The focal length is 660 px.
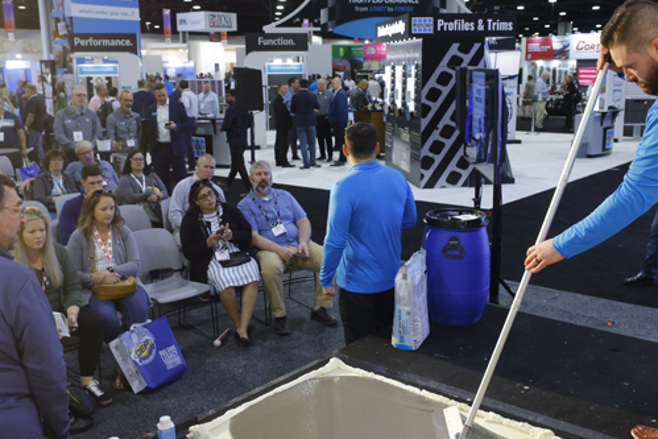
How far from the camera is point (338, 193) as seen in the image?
3405mm

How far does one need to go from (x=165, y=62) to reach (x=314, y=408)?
85.1 feet

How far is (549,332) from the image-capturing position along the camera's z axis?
12.4ft

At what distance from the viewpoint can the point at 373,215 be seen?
3412mm

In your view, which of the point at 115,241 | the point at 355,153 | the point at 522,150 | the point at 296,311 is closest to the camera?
the point at 355,153

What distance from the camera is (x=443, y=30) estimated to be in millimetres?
9393

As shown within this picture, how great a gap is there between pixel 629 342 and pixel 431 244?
1215 millimetres

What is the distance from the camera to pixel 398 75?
11.6 metres

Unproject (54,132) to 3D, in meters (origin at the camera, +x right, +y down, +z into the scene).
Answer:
(-3.68, -1.17, 8.95)

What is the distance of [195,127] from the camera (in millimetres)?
10890

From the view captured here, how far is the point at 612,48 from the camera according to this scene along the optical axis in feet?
7.03

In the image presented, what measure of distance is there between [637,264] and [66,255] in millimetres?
4826

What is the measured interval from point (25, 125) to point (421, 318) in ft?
30.5

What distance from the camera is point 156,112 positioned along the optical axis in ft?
35.7

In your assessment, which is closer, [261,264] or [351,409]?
[351,409]

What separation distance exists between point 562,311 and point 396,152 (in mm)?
7349

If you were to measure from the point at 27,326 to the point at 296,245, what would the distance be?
9.62 feet

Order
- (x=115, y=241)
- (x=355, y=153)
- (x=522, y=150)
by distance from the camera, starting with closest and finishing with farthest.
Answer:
(x=355, y=153) < (x=115, y=241) < (x=522, y=150)

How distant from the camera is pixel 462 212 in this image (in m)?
4.05

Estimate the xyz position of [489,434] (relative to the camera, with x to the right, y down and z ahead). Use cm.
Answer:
(64, 85, 260)

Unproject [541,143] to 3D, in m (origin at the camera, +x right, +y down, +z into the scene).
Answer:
(5.22, -1.88, 15.91)

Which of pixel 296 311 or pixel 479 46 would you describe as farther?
pixel 479 46

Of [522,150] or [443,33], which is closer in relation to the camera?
[443,33]
